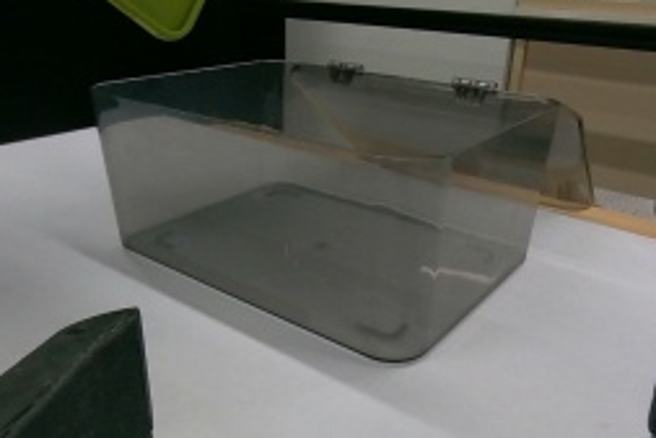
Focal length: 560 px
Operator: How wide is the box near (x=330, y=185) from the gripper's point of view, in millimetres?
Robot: 256 mm or so.
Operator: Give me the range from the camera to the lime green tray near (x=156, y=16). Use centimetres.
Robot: About 31.7 cm from the camera.
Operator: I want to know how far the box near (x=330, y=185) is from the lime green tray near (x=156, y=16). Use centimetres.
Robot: roughly 16.9 cm
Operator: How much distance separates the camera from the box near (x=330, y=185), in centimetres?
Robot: Approximately 23.9 cm.
